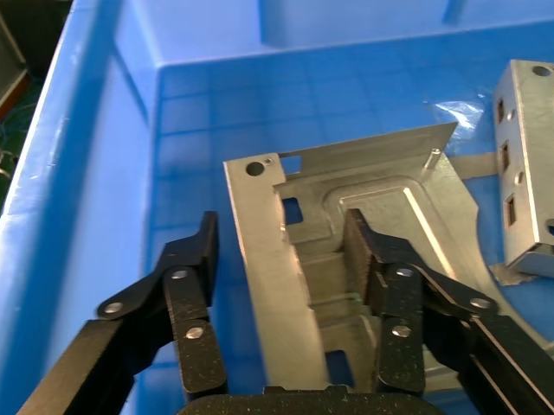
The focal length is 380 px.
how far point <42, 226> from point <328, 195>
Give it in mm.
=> Measured point to point, point <42, 226> and point <328, 195> are 130 mm apart.
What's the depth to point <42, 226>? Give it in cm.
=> From where the picture was taken, point <42, 226> is about 12.4 cm away.
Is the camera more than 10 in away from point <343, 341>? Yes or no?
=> No
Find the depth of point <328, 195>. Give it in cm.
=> Point <328, 195> is at a depth of 19.7 cm.
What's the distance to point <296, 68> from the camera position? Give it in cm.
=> In this image, the depth of point <296, 68> is roughly 26.7 cm.
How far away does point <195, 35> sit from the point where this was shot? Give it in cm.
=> The z-distance from the camera to point <195, 35> is 26.5 cm.
